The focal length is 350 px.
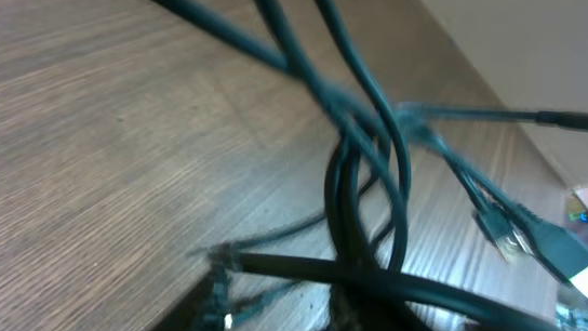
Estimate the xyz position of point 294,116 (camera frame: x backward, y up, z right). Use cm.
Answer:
(-34.8, 4.9, 0.0)

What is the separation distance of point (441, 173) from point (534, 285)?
197mm

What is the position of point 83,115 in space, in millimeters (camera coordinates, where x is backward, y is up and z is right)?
(-240, 35, -148)

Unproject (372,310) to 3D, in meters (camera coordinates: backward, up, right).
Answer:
(-0.069, -0.028, 0.015)

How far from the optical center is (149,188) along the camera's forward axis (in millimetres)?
247

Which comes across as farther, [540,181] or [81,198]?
[540,181]

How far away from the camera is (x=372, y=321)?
65 millimetres

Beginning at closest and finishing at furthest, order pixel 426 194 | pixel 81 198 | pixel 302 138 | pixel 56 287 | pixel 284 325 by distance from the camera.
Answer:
pixel 56 287 → pixel 81 198 → pixel 284 325 → pixel 302 138 → pixel 426 194

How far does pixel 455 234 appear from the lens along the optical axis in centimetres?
41.7

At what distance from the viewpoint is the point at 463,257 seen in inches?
16.12

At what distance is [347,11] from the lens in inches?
18.58

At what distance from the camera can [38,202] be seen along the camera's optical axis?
0.680 feet

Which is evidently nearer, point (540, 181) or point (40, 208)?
point (40, 208)

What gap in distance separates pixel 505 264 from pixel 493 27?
374 mm

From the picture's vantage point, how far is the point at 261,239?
279 millimetres

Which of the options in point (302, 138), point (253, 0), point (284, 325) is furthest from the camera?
point (253, 0)

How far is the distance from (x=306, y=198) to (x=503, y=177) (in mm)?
371

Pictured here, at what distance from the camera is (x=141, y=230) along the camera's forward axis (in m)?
0.233

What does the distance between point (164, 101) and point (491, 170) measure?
0.466 meters

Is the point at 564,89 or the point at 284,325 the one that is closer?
the point at 284,325

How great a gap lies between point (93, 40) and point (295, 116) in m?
0.185

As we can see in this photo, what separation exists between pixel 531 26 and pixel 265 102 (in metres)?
0.473

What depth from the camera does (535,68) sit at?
1.884 feet
